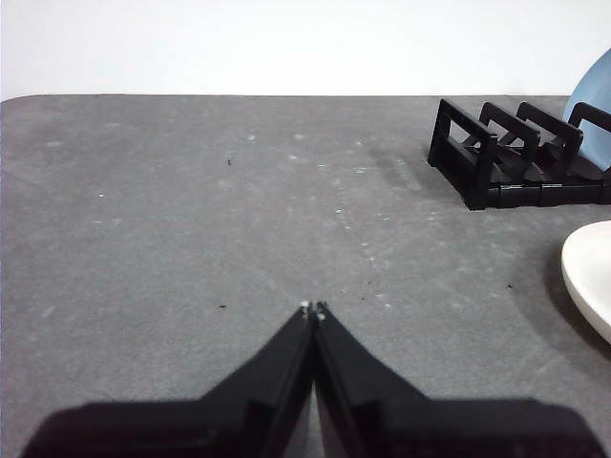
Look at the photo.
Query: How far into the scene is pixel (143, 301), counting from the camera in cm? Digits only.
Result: 30.2
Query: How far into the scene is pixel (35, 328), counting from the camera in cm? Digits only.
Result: 27.8
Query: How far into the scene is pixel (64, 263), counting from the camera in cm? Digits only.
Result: 33.2
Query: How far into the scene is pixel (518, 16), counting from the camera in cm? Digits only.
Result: 73.8
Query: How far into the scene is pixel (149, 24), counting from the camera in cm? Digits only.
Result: 65.6
